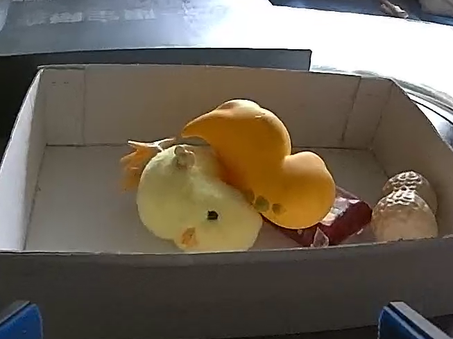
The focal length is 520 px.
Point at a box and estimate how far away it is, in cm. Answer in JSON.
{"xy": [78, 226], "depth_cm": 32.3}
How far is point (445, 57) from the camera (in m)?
0.64
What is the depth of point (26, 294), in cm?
22.7
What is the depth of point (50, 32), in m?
0.40
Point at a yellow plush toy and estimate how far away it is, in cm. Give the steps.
Pixel: (186, 207)
Endpoints: (155, 234), (225, 183)
Size in pixels = √((225 - 155)² + (234 - 183)²) = 87 px
Real size ≈ 5.2 cm
Depth = focal length · real size / size in pixels = 520 · 5.2 / 87 = 31.1 cm
